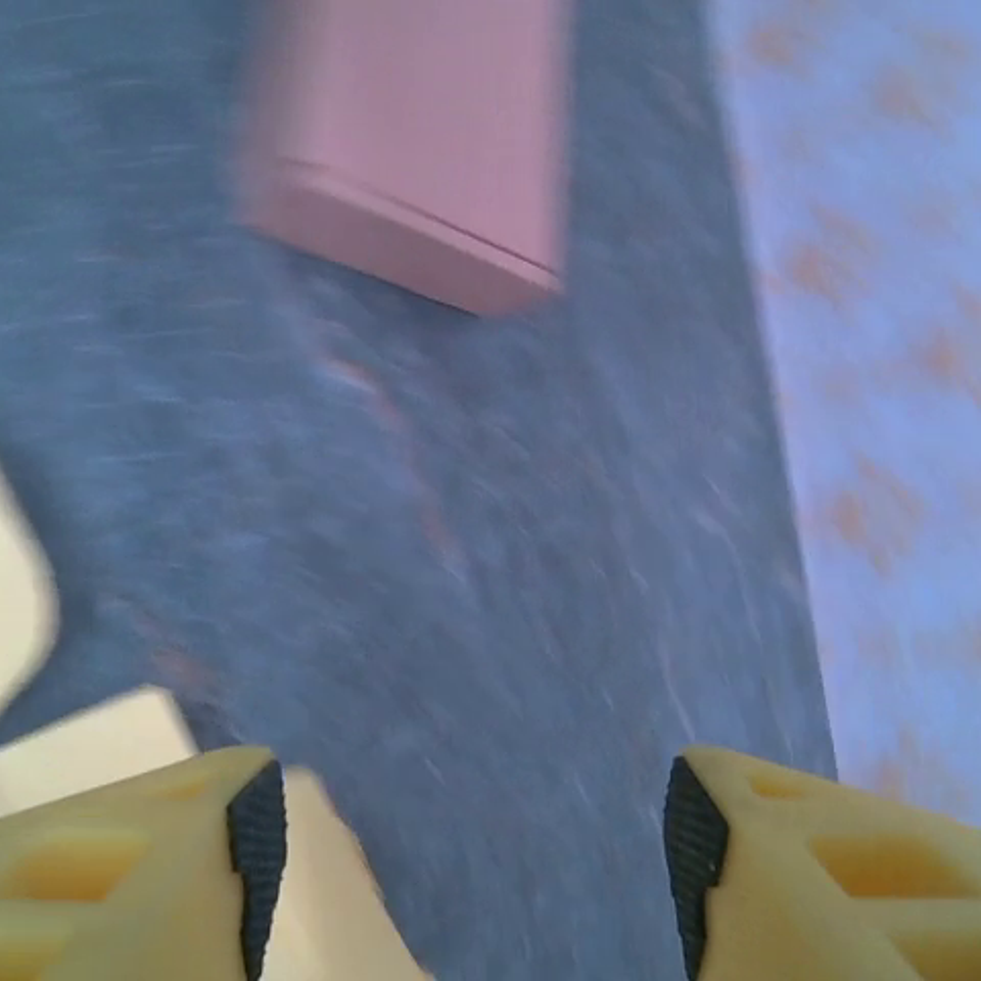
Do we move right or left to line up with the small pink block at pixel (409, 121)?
Left.
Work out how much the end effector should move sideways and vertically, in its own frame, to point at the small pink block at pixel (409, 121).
Left: 2.2 centimeters, then up: 6.5 centimeters.
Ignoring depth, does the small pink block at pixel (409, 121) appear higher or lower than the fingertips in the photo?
Higher.
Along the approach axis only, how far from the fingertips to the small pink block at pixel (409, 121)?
21.9 centimeters.
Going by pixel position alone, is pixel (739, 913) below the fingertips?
Yes.
